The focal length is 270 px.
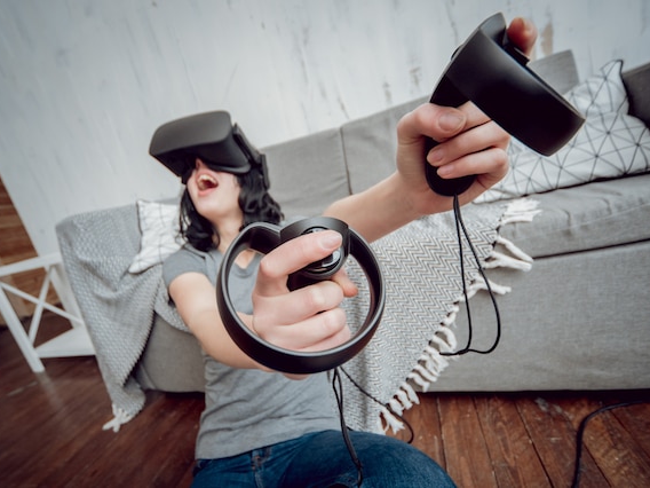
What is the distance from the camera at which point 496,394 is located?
0.78 meters

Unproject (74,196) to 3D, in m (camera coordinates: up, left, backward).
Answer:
(0.34, 1.79, -1.91)

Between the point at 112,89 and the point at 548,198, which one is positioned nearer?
the point at 548,198

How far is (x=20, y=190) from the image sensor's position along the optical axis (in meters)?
1.98

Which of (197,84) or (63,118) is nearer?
(197,84)

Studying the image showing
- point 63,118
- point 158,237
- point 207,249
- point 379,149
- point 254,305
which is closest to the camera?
point 254,305

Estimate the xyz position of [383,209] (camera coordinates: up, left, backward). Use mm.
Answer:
(60, -100, -461)

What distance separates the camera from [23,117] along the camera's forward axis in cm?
187

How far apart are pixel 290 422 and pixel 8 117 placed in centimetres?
285

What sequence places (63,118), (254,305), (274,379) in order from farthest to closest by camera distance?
(63,118) > (274,379) > (254,305)

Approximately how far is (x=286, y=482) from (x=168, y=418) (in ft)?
2.54

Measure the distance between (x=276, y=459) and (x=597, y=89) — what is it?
1.38 metres

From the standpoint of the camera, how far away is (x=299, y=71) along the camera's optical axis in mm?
1421

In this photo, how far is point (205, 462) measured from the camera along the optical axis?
52cm

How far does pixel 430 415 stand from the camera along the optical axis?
769 mm

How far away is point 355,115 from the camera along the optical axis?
144cm

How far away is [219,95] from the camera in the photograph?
5.03 ft

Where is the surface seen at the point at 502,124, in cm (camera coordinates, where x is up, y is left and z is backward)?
(10, -15, -23)

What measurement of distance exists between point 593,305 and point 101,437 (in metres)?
1.56

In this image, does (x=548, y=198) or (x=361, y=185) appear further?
(x=361, y=185)

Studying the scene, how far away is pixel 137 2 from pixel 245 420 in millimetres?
2128

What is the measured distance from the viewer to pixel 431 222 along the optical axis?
30.2 inches

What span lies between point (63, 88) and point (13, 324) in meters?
1.49
